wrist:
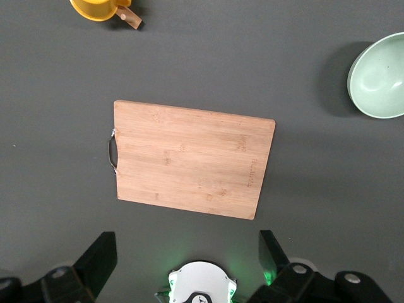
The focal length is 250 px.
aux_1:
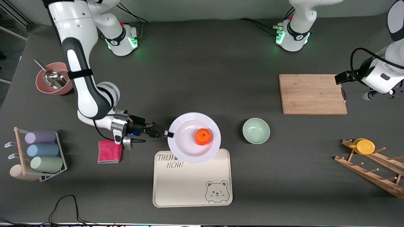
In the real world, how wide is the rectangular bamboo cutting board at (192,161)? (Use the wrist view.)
~32.8 cm
